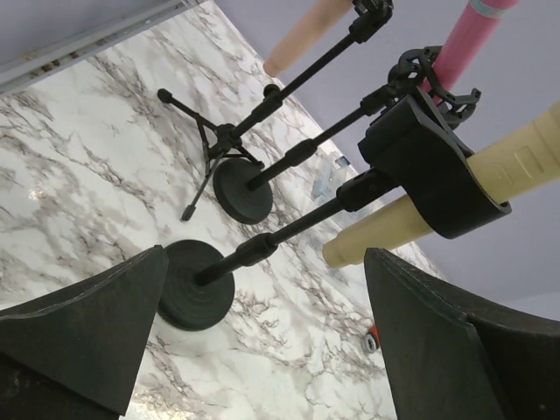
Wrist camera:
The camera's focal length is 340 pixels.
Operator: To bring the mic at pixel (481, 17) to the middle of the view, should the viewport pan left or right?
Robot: Right
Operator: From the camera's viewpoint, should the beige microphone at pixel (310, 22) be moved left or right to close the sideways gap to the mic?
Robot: Right
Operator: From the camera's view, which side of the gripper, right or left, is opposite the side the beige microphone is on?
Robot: Left
